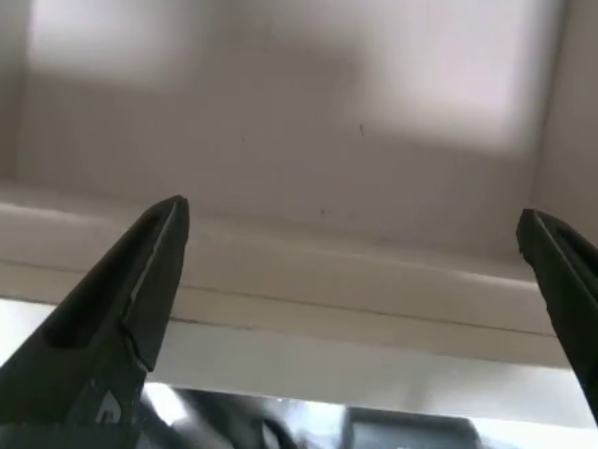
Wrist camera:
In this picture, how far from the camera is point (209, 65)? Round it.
10in
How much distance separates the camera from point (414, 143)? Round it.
11in
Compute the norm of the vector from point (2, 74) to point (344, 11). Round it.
7in
